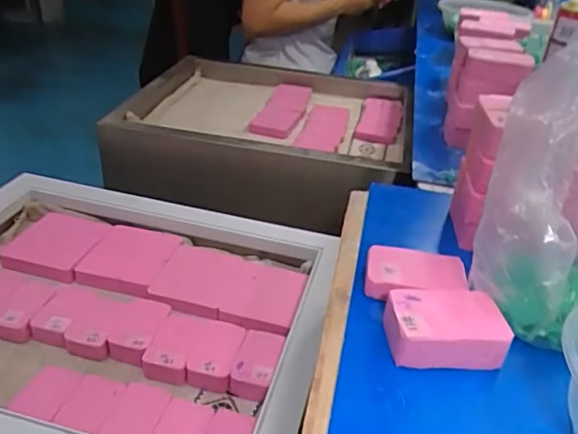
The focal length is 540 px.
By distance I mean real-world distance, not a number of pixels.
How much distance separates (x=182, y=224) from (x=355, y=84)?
541mm

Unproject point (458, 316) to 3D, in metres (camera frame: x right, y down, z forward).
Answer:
(0.108, 0.063, 0.341)

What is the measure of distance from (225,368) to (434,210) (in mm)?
261

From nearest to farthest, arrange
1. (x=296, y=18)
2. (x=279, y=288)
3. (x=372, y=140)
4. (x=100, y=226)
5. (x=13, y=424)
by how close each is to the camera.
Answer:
1. (x=13, y=424)
2. (x=279, y=288)
3. (x=100, y=226)
4. (x=372, y=140)
5. (x=296, y=18)

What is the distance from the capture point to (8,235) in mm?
726

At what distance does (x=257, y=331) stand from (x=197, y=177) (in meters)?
0.37

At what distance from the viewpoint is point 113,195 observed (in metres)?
0.77

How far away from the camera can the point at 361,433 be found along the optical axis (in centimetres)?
29.8

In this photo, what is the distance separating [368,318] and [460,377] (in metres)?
0.07

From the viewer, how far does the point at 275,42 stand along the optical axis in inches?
46.45

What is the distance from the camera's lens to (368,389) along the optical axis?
12.72 inches

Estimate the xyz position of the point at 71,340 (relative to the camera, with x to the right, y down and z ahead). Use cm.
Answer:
(-23.2, 13.2, 57.0)

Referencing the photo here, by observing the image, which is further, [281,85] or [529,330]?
[281,85]

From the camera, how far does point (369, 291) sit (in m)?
0.39

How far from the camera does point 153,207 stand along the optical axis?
29.83 inches

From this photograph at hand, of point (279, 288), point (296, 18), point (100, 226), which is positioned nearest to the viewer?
point (279, 288)

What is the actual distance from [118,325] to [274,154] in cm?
34.7

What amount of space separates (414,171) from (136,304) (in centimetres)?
35.1

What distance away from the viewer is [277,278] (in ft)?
2.24

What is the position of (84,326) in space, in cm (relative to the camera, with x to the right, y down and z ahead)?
(-22.2, 11.9, 58.3)

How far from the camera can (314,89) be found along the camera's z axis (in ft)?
3.60

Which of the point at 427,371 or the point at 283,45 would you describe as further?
the point at 283,45

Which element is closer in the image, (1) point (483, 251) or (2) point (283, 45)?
(1) point (483, 251)
